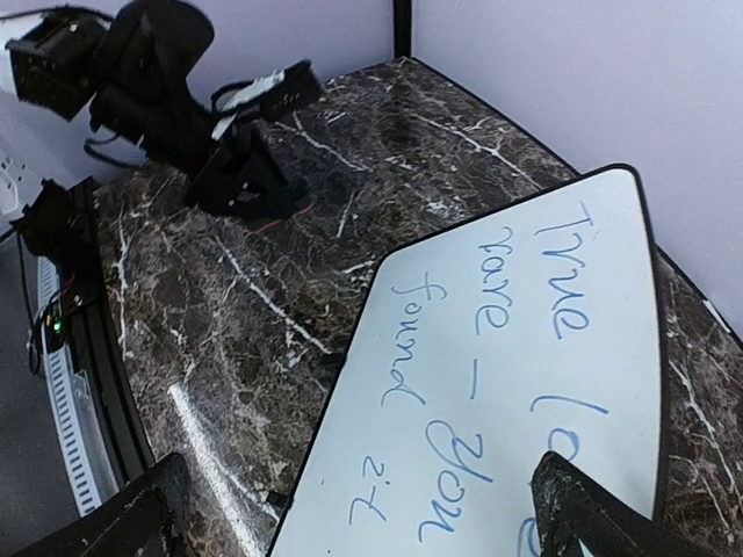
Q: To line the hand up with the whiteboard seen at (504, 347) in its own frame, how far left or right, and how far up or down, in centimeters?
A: 9.7 centimeters to the right / 6.6 centimeters down
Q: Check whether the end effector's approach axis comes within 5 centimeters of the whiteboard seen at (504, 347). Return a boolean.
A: false
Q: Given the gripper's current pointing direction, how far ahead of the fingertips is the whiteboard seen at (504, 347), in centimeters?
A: 15.0 centimeters
